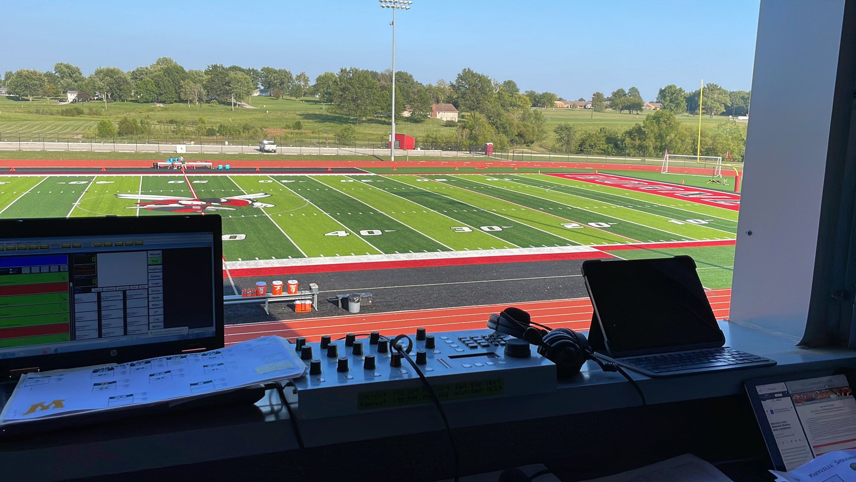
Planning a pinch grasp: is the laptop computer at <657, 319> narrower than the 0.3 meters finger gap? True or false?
true
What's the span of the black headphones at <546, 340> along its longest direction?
roughly 0.18 meters
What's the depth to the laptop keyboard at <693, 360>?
roughly 1.29 meters
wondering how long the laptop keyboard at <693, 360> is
roughly 0.23 meters
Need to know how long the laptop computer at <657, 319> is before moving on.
roughly 0.34 meters
